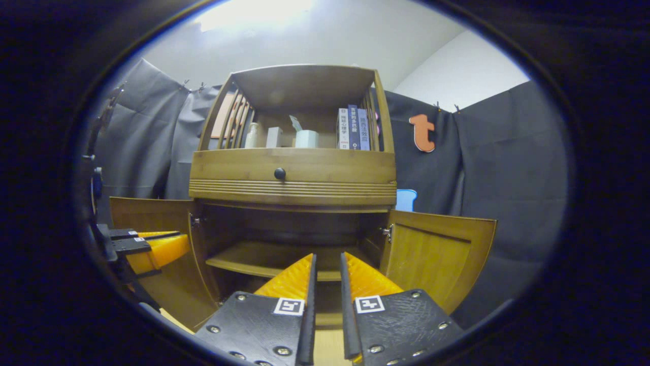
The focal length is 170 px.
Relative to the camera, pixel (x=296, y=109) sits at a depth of 73 cm.
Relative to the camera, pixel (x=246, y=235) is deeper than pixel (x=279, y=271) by 25 cm.
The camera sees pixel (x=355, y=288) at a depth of 8 cm.
